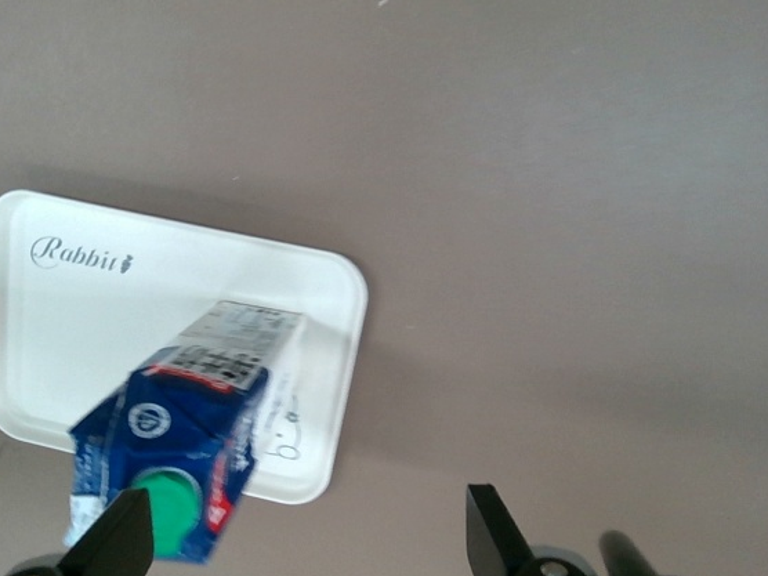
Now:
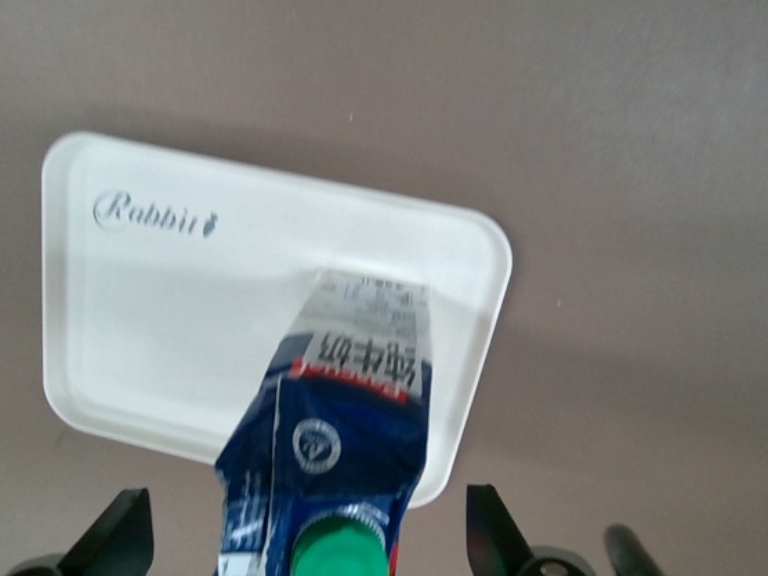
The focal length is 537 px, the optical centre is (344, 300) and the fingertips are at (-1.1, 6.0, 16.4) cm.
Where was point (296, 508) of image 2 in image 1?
[127, 462]
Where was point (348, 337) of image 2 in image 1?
[207, 349]
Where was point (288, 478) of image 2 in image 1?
[121, 441]
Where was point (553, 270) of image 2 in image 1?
[402, 300]
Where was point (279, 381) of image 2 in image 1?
[131, 376]
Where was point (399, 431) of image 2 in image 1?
[214, 411]
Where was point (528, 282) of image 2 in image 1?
[384, 310]
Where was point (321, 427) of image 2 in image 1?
[155, 407]
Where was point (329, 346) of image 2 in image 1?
[187, 354]
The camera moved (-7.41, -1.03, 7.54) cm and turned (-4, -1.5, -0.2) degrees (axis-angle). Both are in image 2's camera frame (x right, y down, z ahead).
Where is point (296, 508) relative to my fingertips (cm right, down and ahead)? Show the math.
Match in image 1: (127, 462)
Lens distortion: small
With the camera's turn undone = (127, 462) rotated by (4, 1.5, 0.2) degrees = (146, 420)
Shift in x = 146 - 296 = -150 px
Pixels from centre = 146 - 344 = -198 px
Depth = (focal length * move right - pixels from centre * move ahead) / shift = (537 * (-7.41) - (-198) * 7.54) / (-150) = (-3979.17 - (-1492.92)) / (-150) = -2486.25 / (-150) = 16.6 cm
Right of the camera = (x - centre x) * depth / focal length = (296 - 344) * 16.6 / 537 = -1.5 cm
Down from the camera = (y - centre y) * depth / focal length = (508 - 300) * 16.6 / 537 = 6.4 cm
Offset = (right, down, depth) - fingertips = (-1.5, 6.4, 16.6) - (-1.1, 6.0, 16.4) = (-0.4, 0.4, 0.2) cm
Between the fingers? yes
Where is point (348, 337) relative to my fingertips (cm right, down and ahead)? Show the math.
Match in image 1: (207, 349)
Lens distortion: small
With the camera's turn undone = (207, 349) rotated by (4, 1.5, 0.2) degrees = (222, 311)
Shift in x = 222 - 348 = -126 px
Pixels from centre = 222 - 344 = -122 px
Depth = (focal length * move right - pixels from centre * move ahead) / shift = (537 * (-7.41) - (-122) * 7.54) / (-126) = (-3979.17 - (-919.88)) / (-126) = -3059.29 / (-126) = 24.3 cm
Right of the camera = (x - centre x) * depth / focal length = (348 - 344) * 24.3 / 537 = 0.2 cm
Down from the camera = (y - centre y) * depth / focal length = (337 - 300) * 24.3 / 537 = 1.7 cm
Offset = (right, down, depth) - fingertips = (0.2, 1.7, 24.3) - (-1.1, 6.0, 16.4) = (1.3, -4.3, 7.9) cm
Between the fingers? no
